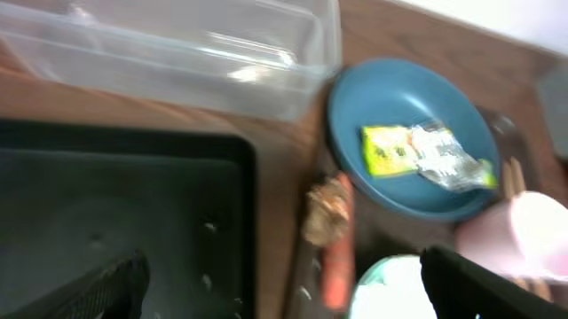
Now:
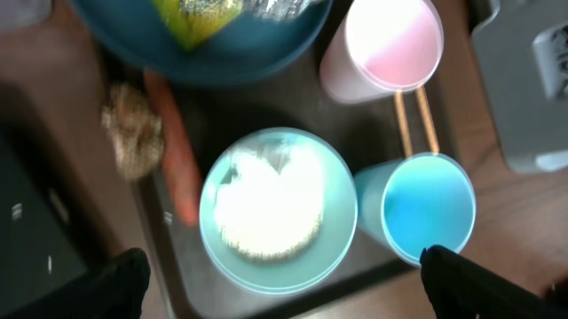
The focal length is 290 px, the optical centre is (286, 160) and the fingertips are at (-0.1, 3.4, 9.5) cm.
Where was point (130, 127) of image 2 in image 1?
[328, 208]
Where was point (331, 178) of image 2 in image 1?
out of view
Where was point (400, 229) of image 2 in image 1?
out of view
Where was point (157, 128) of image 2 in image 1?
[345, 216]
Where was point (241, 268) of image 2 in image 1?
out of view
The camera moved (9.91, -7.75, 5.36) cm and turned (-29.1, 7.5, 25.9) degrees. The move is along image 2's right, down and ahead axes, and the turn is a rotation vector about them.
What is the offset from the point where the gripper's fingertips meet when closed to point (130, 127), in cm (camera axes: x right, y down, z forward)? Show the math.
In image 1: (328, 208)
Lens distortion: small
With the camera's turn undone = (328, 208) rotated by (29.1, -7.5, -25.9) degrees = (274, 45)
Parallax in x = 274 − 130 = 144 px
Pixels from centre = 274 − 286 = -12 px
Depth = (focal length × move right − pixels from centre × move ahead) / parallax = (290 × 9.91 − (-12) × 5.36) / 144 = (2873.9 − (-64.32)) / 144 = 2938.22 / 144 = 20.4 cm
Right of the camera ≈ -11.2 cm
Down from the camera ≈ -2.3 cm
From the fingertips = (right, down, depth) − fingertips = (-11.2, -2.3, 20.4) − (-0.1, 3.4, 9.5) = (-11.1, -5.7, 10.9) cm
Between the fingers? no
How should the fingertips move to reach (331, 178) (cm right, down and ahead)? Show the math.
In image 1: out of view, so can't triangulate
Depth by eye ≈ 23.9 cm
Right of the camera = (x − centre x) × depth / focal length = (331 − 286) × 23.9 / 290 = 3.7 cm
Down from the camera = (y − centre y) × depth / focal length = (178 − 160) × 23.9 / 290 = 1.5 cm
From the fingertips = (right, down, depth) − fingertips = (3.7, 1.5, 23.9) − (-0.1, 3.4, 9.5) = (3.8, -1.9, 14.4) cm
Between the fingers? no
